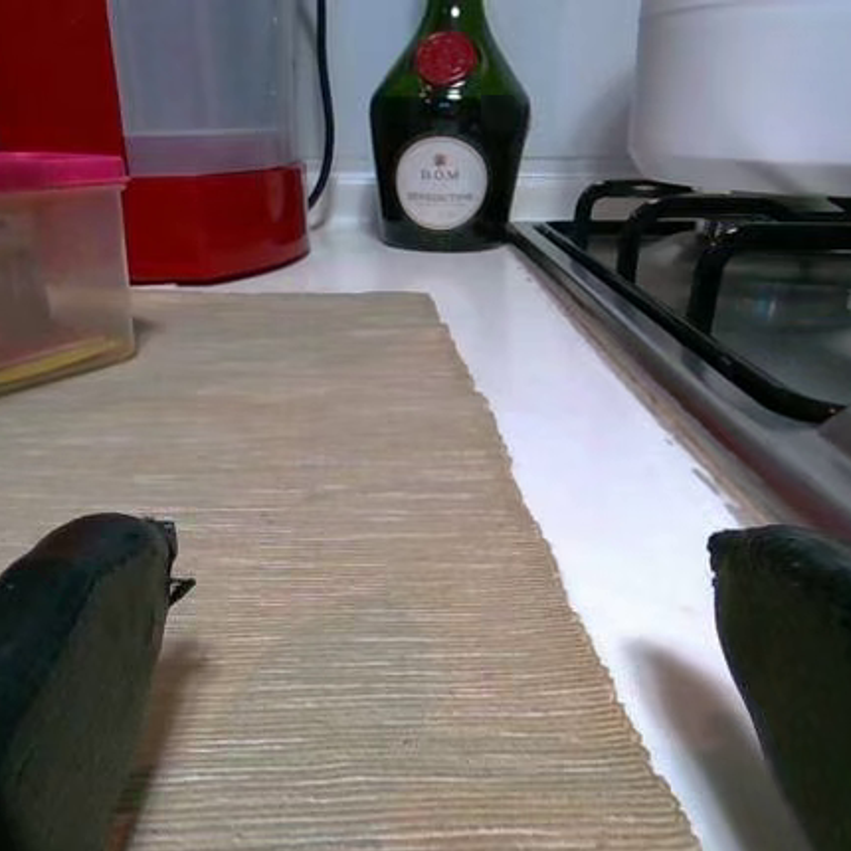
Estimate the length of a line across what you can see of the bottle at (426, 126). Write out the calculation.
Actual span ≈ 9.7 cm
Opposite edges: (371, 126), (529, 126)
Span in pixels = 529 - 371 = 158 px
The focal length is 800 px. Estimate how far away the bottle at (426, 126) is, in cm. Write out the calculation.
Depth = focal length · actual span / span in pixels = 800 · 9.7 / 158 = 49.1 cm
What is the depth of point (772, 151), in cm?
36.6
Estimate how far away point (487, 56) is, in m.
0.472
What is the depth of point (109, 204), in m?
0.259
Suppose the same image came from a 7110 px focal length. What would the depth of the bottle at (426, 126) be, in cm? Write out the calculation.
Depth = focal length · actual span / span in pixels = 7110 · 9.7 / 158 = 436.5 cm
